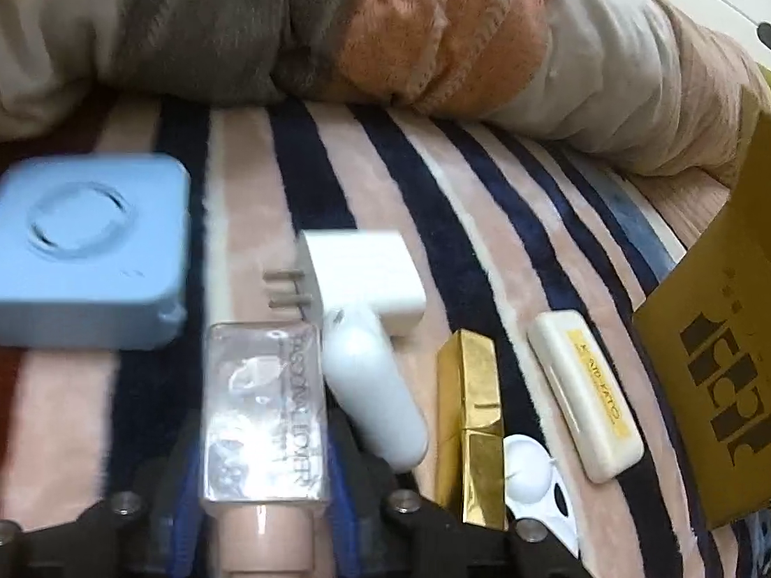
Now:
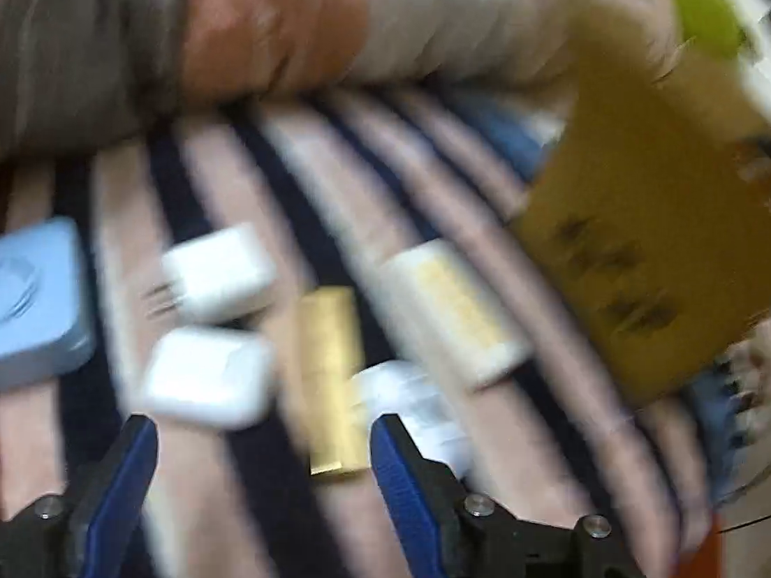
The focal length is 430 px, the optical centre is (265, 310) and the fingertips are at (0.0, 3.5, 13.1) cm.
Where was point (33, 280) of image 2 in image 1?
[122, 218]
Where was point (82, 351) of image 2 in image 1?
[171, 326]
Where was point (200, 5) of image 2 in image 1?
out of view
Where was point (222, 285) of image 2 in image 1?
[370, 293]
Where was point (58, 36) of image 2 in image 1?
out of view
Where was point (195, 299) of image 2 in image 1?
[328, 301]
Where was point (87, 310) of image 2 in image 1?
[185, 277]
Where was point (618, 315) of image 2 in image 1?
[727, 428]
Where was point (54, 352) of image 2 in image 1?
[133, 316]
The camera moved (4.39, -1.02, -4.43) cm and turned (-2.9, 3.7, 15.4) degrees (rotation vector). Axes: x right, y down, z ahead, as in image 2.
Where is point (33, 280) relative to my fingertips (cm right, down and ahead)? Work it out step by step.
Same point in image 1: (122, 218)
Lens distortion: large, but it has little effect on this depth
Without the rotation = (122, 218) rotated by (2.9, -3.7, -15.4) degrees = (66, 239)
Parallax in y = 239 - 280 = -41 px
Pixels from centre = 239 - 310 = -71 px
Depth = (focal length · move down - pixels from centre · move ahead) / parallax = (430 · (-1.02) - (-71) · (-4.43)) / (-41) = (-438.6 - 314.53) / (-41) = -753.13 / (-41) = 18.4 cm
Right of the camera ≈ -11.1 cm
Down from the camera ≈ -1.4 cm
Offset = (right, down, depth) - fingertips = (-11.1, -1.4, 18.4) - (0.0, 3.5, 13.1) = (-11.1, -4.9, 5.3) cm
Between the fingers? no
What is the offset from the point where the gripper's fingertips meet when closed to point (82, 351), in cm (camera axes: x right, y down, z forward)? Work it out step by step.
Same point in image 1: (171, 326)
Lens distortion: too large to triangulate
Depth by eye ≈ 18.1 cm
Right of the camera ≈ -8.3 cm
Down from the camera ≈ 1.9 cm
Offset = (right, down, depth) - fingertips = (-8.3, 1.9, 18.1) - (0.0, 3.5, 13.1) = (-8.3, -1.6, 5.0) cm
Between the fingers? no
